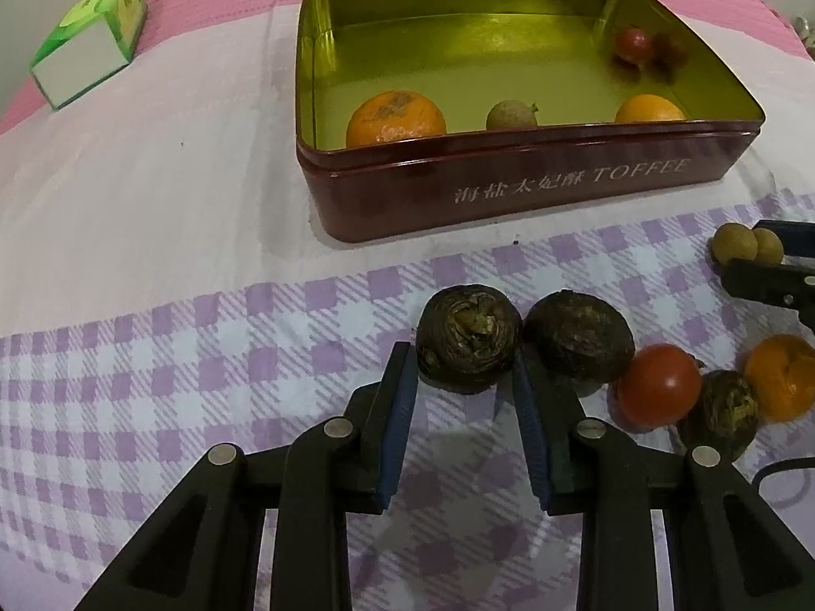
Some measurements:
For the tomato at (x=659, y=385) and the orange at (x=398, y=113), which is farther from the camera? the orange
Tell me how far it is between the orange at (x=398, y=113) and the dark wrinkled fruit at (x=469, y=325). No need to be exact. 0.09 m
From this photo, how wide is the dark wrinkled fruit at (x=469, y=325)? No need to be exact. 0.03 m
